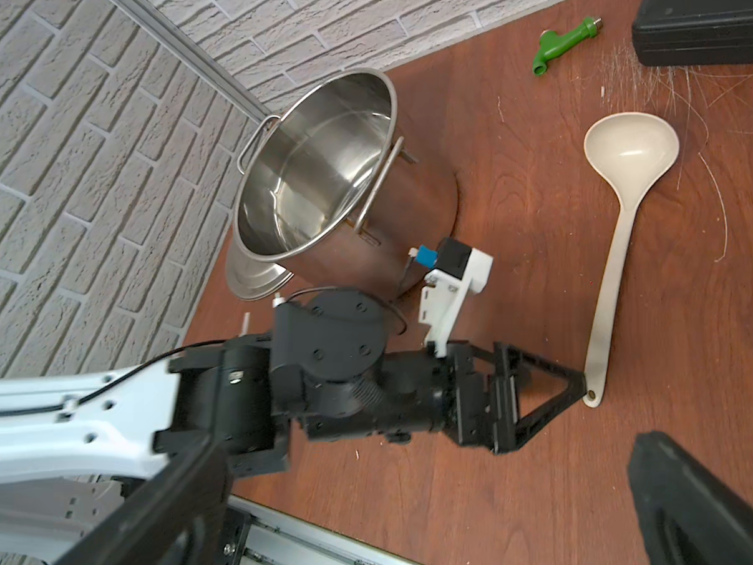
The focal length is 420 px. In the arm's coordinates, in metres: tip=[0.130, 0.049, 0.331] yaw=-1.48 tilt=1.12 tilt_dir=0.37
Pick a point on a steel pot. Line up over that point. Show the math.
Steel pot: at (350, 238)
Spot straight below the gripper: (641, 504)
Error right in the image: about -0.216 m
Error up in the image: about 0.221 m
Image right, in the arm's axes = (cos(yaw), sin(yaw)) = (cos(-1.48), sin(-1.48)) = (0.091, -0.996)
Image up, in the arm's axes = (-sin(yaw), cos(yaw)) = (0.996, 0.091)
Move = error right * image right + error up * image up = -0.216 * (0.091, -0.996) + 0.221 * (0.996, 0.091) = (0.200, 0.235) m
Target = tip + move = (0.130, 0.049) + (0.200, 0.235) = (0.330, 0.284) m
Distance to move = sqrt(0.200^2 + 0.235^2) = 0.309 m
Lined up already (within 0.02 m)? 0.309 >= 0.02, so no
